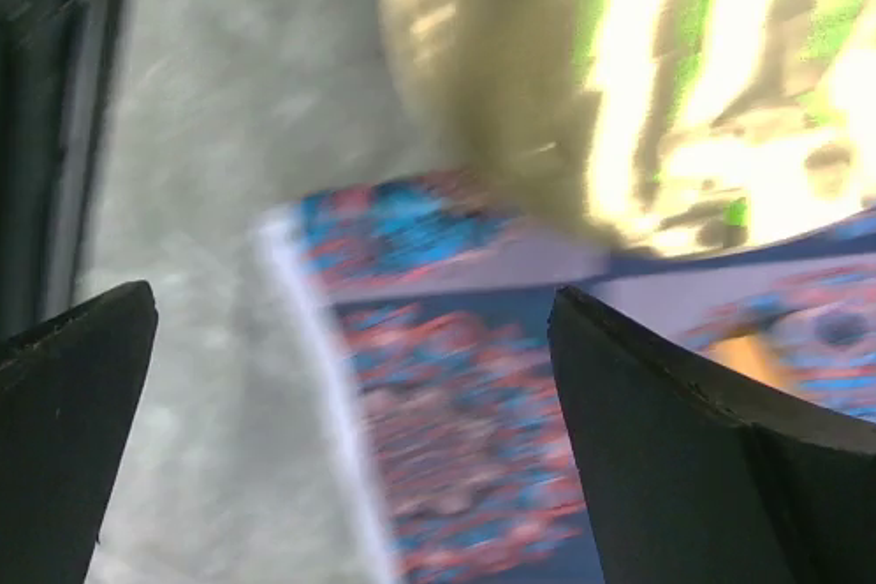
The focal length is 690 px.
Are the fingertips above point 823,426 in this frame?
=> yes
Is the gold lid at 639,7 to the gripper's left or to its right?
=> right
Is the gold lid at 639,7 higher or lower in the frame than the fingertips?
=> higher
